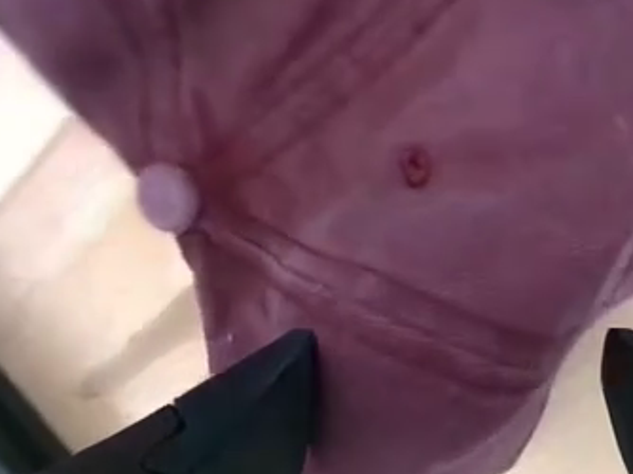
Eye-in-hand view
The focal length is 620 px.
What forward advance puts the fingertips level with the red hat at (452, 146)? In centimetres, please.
1.6 centimetres
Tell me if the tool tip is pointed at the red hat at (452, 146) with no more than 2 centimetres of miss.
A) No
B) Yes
A
